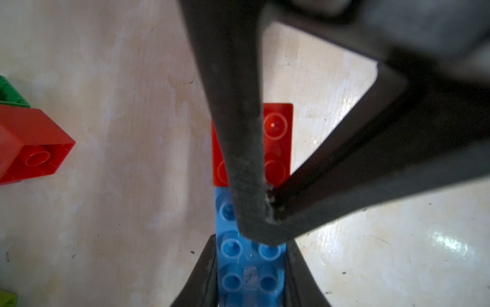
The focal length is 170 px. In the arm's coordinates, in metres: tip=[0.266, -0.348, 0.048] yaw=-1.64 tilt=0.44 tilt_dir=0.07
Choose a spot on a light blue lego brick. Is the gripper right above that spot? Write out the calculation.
Light blue lego brick: pixel (250, 266)
Spot straight below the gripper: (247, 244)
Error right in the picture ~ 0.003 m
Error up in the picture ~ 0.003 m
Picture right, in the arm's axes = (cos(yaw), sin(yaw)) = (cos(-1.64), sin(-1.64)) = (-0.069, -0.998)
Picture up, in the arm's axes = (-sin(yaw), cos(yaw)) = (0.998, -0.069)
Move = error right * picture right + error up * picture up = 0.003 * (-0.069, -0.998) + 0.003 * (0.998, -0.069) = (0.003, -0.003) m
Goal = tip + move = (0.266, -0.348) + (0.003, -0.003) = (0.269, -0.351) m
Length of the move = sqrt(0.003**2 + (-0.003)**2) = 0.004 m
Lined up (within 0.02 m)? 0.004 < 0.02, so yes
